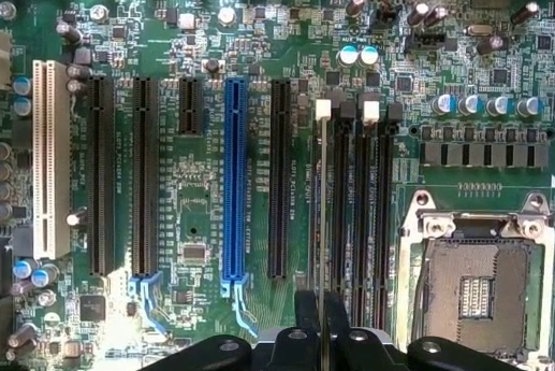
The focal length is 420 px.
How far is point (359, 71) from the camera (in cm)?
19.7
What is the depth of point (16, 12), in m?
0.191
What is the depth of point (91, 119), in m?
0.186
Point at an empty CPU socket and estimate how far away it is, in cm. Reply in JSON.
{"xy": [476, 290], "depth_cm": 20.1}
